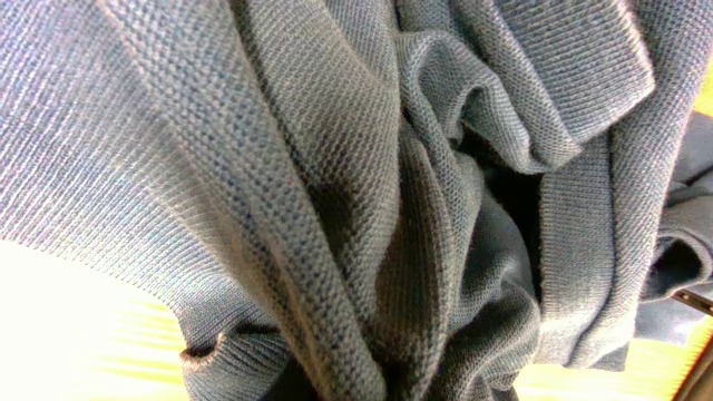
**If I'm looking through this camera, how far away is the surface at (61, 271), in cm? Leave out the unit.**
15.3

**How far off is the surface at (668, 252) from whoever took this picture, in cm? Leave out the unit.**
27.3

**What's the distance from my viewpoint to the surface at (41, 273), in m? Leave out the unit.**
0.150

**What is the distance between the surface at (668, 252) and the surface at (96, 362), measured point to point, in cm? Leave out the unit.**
38.0

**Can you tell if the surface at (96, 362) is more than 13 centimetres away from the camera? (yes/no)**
Yes

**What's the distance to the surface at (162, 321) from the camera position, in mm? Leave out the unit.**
177

